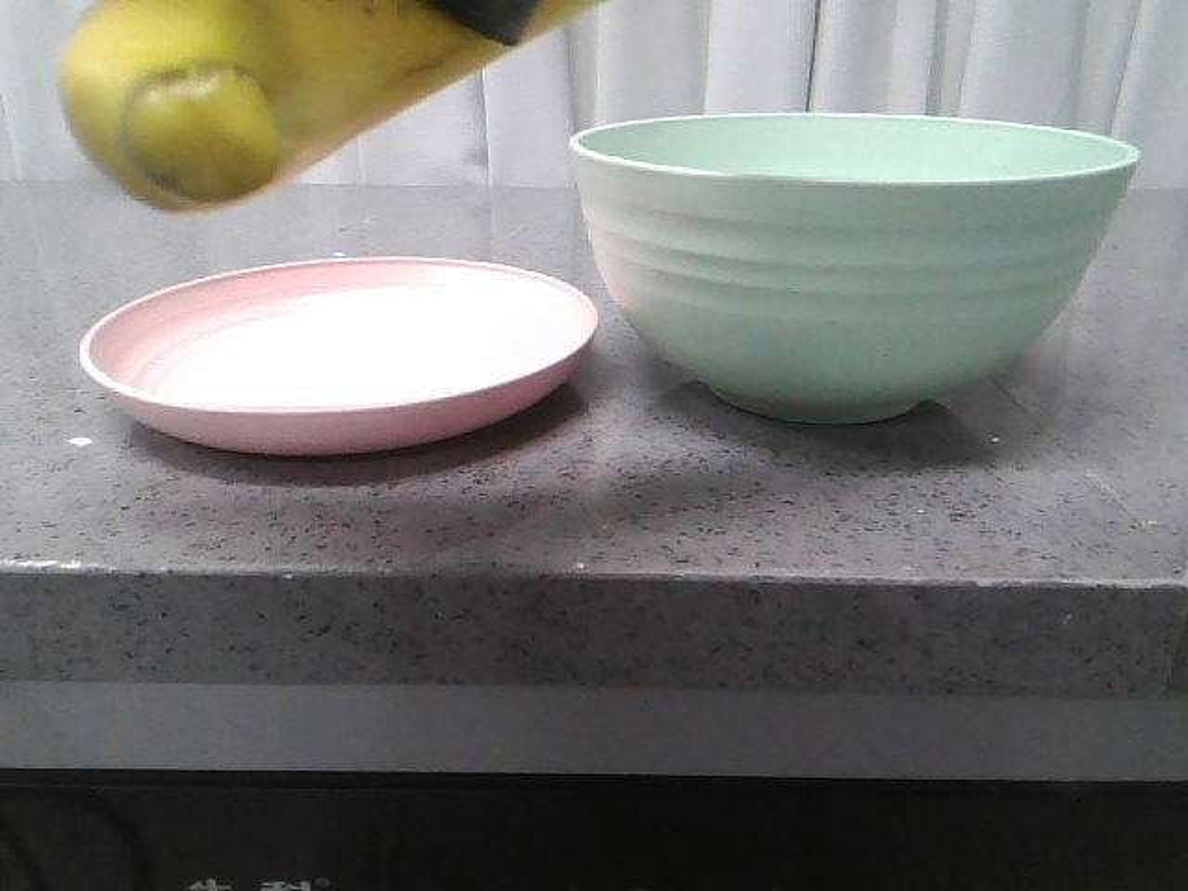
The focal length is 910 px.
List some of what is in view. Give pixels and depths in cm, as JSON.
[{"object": "green ribbed bowl", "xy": [802, 266], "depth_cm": 26.7}, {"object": "pink plate", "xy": [218, 359], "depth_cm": 40.0}, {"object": "pale grey-green curtain", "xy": [1116, 69], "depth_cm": 81.5}]
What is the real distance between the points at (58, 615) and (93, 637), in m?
0.011
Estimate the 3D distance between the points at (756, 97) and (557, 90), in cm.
17.4
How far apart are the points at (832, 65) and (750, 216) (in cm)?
60.3
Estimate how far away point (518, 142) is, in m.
0.817
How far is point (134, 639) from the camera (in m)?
0.263
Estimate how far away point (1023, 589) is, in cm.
24.9
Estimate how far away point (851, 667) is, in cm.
26.2
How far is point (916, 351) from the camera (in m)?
0.284
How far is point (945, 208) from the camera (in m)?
0.255
